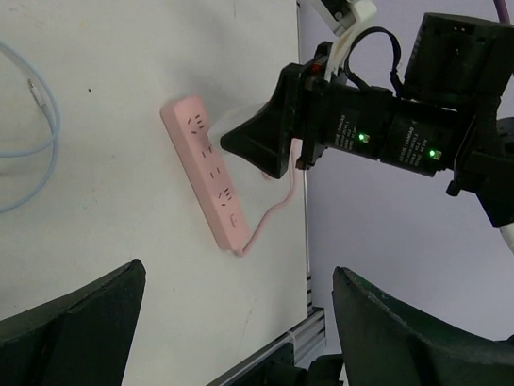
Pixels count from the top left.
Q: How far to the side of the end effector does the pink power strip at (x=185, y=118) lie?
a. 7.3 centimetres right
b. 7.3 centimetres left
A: b
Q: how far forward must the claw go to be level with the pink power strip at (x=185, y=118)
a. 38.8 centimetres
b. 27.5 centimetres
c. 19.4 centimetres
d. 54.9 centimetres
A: b
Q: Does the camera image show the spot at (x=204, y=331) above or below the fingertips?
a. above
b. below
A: b
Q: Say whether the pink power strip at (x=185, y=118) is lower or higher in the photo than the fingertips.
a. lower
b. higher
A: b
